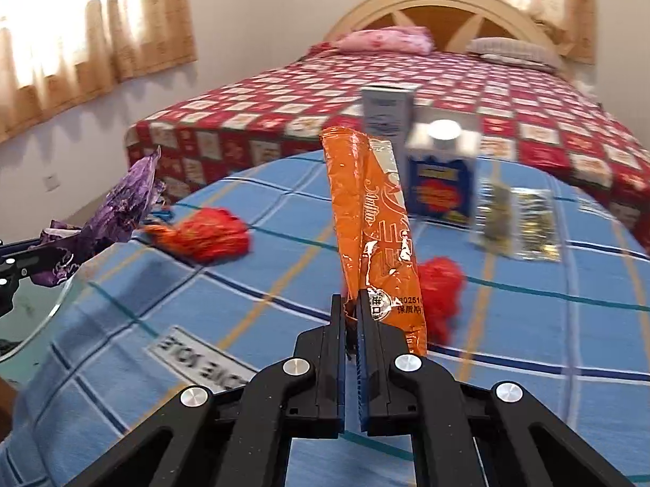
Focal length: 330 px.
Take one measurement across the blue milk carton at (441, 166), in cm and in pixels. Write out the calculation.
True size ≈ 7.2 cm
Edge pixels: (405, 162), (475, 171)
Size in pixels = √((475 - 405)² + (171 - 162)²) = 71 px
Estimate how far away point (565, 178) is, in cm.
46.3
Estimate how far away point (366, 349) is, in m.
0.087
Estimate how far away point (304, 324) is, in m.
0.231
